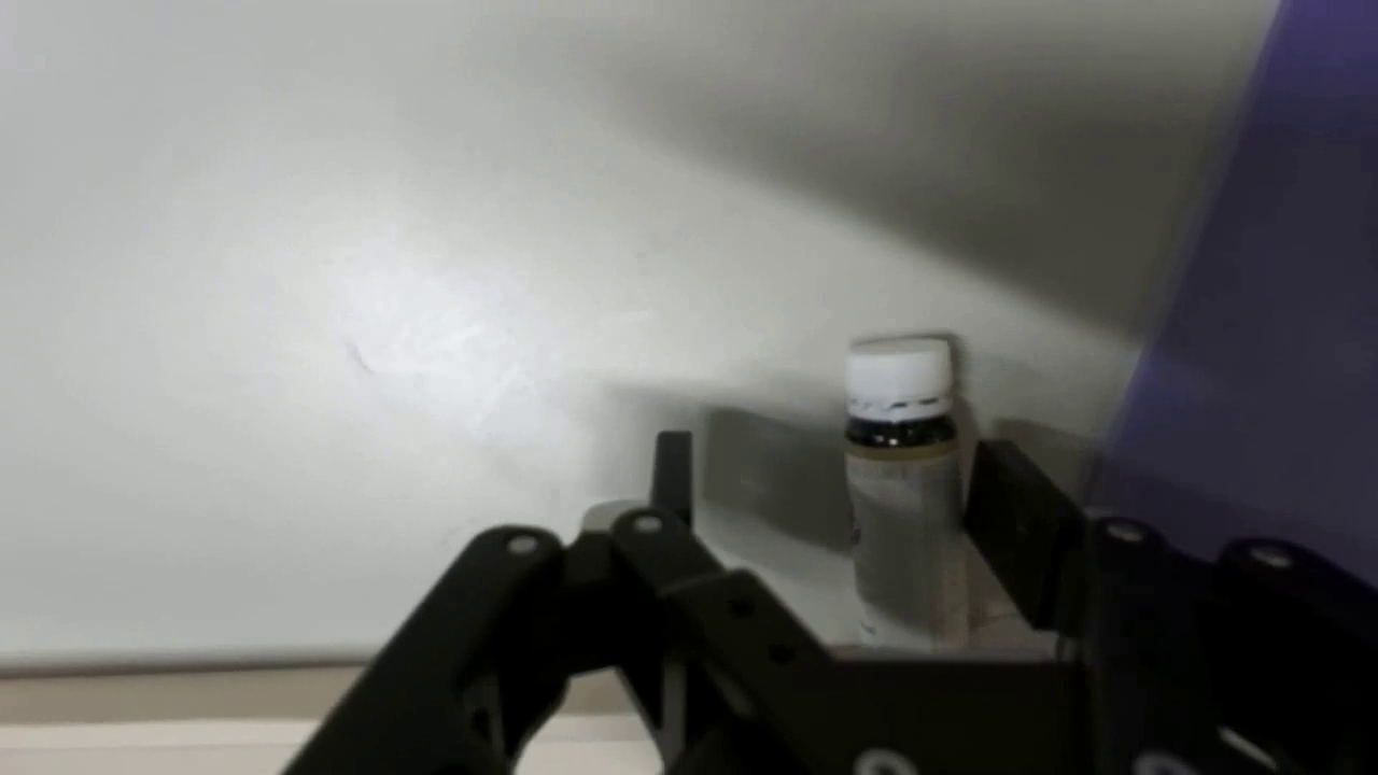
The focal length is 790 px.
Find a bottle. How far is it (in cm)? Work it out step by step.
Position in the image: (901, 428)
Opposite edges: (851, 499), (961, 491)
Size in pixels = √((961 − 851)² + (499 − 491)²) = 110 px
Actual size ≈ 2.3 cm
Depth = focal length × actual size ÷ size in pixels = 790 × 2.3 ÷ 110 = 16.5 cm
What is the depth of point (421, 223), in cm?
17.8
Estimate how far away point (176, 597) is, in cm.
19.7
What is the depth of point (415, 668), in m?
0.090
